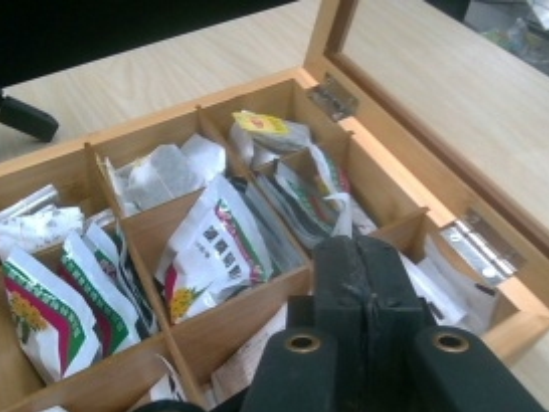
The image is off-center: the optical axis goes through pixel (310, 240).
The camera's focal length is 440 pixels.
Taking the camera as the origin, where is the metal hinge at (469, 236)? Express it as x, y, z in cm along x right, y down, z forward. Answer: (7.9, -0.3, 21.8)
